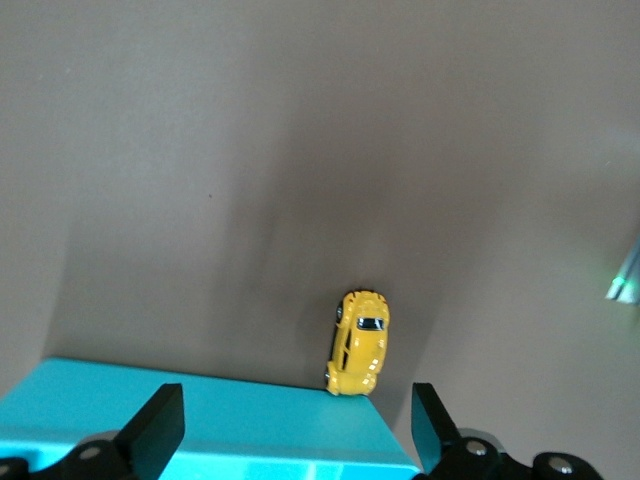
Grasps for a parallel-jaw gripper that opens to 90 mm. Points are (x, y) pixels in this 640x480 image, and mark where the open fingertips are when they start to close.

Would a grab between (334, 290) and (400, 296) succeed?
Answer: No

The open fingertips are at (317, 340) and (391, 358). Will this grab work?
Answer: Yes

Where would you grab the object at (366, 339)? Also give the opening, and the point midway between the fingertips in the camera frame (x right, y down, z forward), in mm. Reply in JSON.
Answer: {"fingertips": [[324, 342], [389, 344]], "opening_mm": 68, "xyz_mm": [33, 96, 376]}

